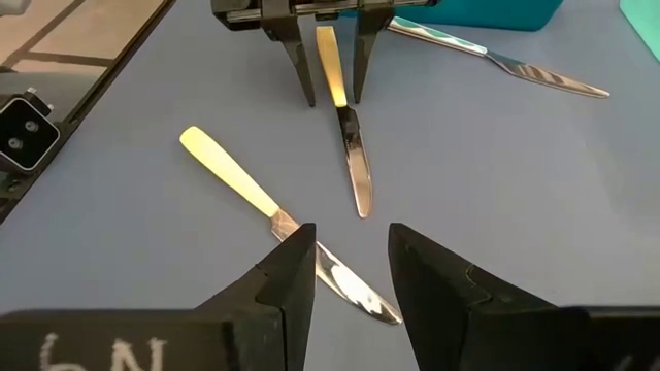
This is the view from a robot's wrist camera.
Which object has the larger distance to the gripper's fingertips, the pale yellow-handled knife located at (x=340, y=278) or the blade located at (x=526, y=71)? The blade
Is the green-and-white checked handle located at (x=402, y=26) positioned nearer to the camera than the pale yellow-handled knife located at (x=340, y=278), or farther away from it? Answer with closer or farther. Farther
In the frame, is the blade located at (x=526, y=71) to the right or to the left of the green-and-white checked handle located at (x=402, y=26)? Right
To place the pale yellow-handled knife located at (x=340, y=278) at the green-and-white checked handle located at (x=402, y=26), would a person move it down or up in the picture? Up
